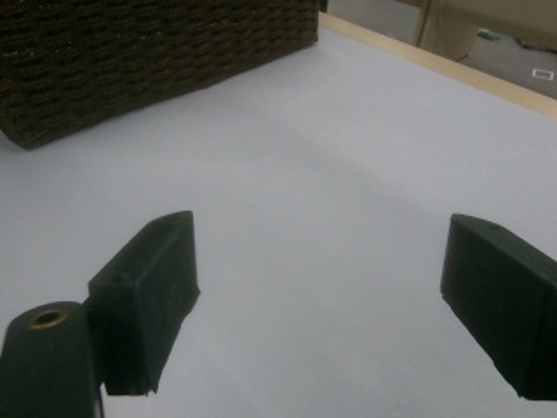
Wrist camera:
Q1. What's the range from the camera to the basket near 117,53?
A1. 338 mm.

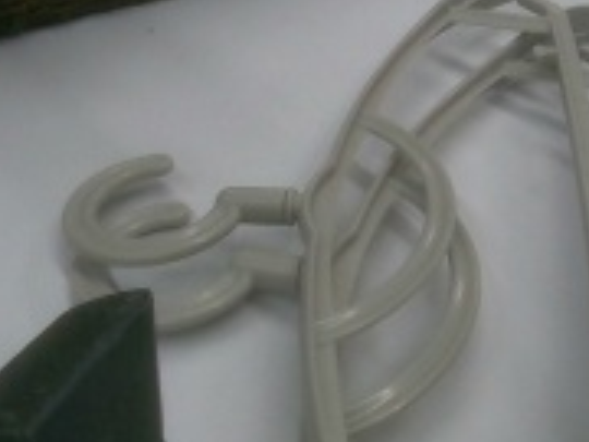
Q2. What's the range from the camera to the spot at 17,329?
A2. 229 mm.

